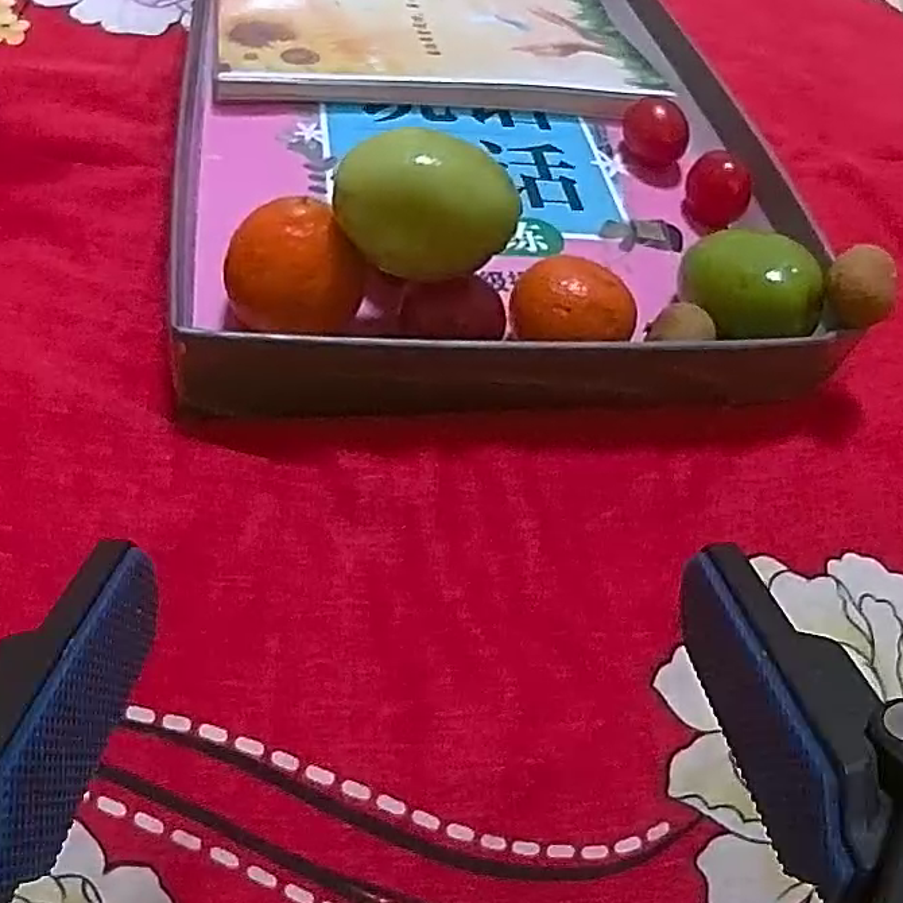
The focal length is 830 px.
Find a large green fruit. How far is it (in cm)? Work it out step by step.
Pixel: (425, 204)
Edge pixels: (369, 138), (479, 265)
Size in the image = sqrt((479 - 369)**2 + (265 - 138)**2) = 168 px
Real size ~ 4.5 cm
Distance = focal length * real size / size in the image = 830 * 4.5 / 168 = 22.2 cm
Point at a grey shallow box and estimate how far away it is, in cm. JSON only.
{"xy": [237, 374], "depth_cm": 21.8}
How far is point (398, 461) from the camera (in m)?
0.231
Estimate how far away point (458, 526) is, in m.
0.223
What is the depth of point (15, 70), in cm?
29.8
